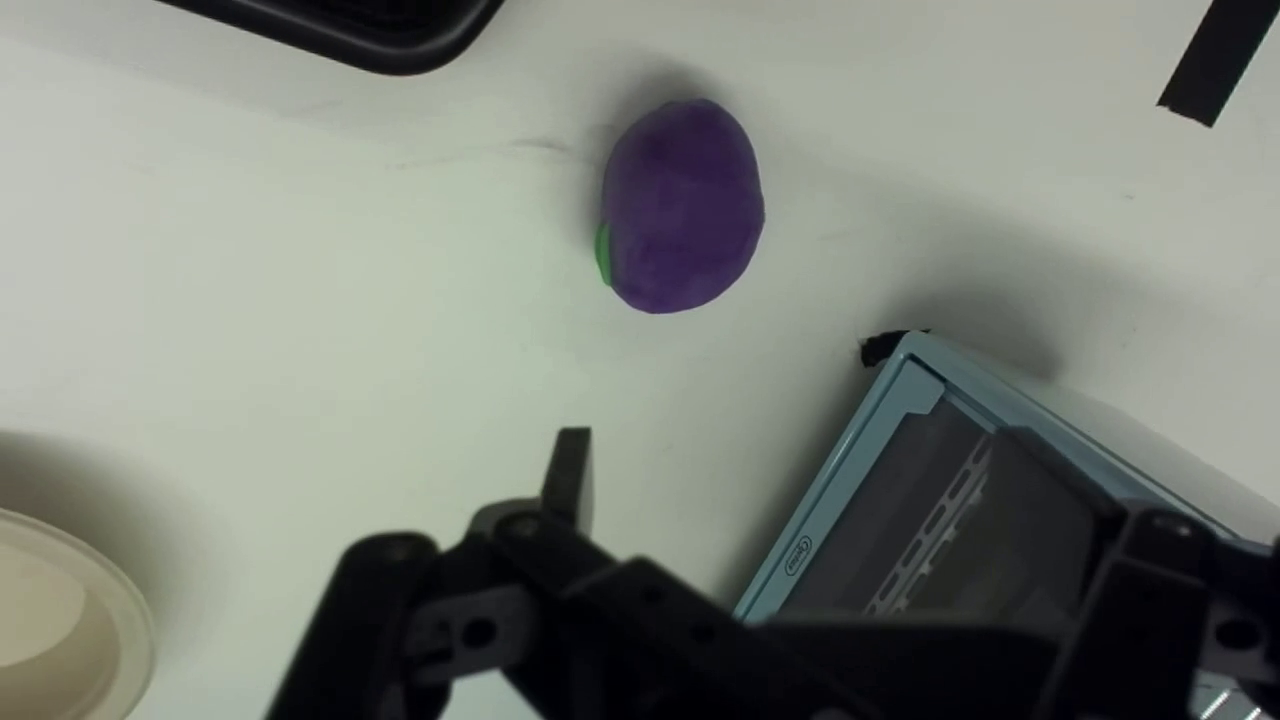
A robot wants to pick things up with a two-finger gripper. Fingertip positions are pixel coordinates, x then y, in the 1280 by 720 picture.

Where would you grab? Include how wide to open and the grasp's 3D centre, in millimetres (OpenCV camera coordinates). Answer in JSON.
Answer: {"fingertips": [[606, 294], [742, 120]], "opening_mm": 90, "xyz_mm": [12, -64, 303]}

